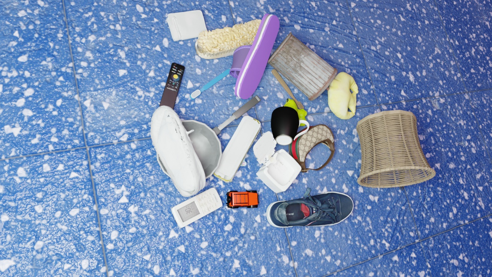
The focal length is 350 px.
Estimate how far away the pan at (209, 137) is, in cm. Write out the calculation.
Edges: (186, 130), (260, 99)
Real size across the view ≈ 22.9 cm
Size in pixels = √((260 - 186)² + (130 - 99)²) = 80 px
Distance = focal length · real size / size in pixels = 350 · 22.9 / 80 = 100.2 cm
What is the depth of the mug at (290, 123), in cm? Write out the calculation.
Edges: (285, 106), (285, 145)
Real size across the view ≈ 11.8 cm
Size in pixels = 145 - 106 = 39 px
Distance = focal length · real size / size in pixels = 350 · 11.8 / 39 = 105.9 cm
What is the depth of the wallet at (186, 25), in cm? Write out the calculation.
Edges: (169, 28), (204, 21)
Real size across the view ≈ 11.1 cm
Size in pixels = √((204 - 169)² + (28 - 21)²) = 36 px
Distance = focal length · real size / size in pixels = 350 · 11.1 / 36 = 107.9 cm
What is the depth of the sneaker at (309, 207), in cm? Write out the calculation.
Edges: (266, 209), (353, 205)
Real size across the view ≈ 25.7 cm
Size in pixels = √((353 - 266)² + (209 - 205)²) = 87 px
Distance = focal length · real size / size in pixels = 350 · 25.7 / 87 = 103.4 cm
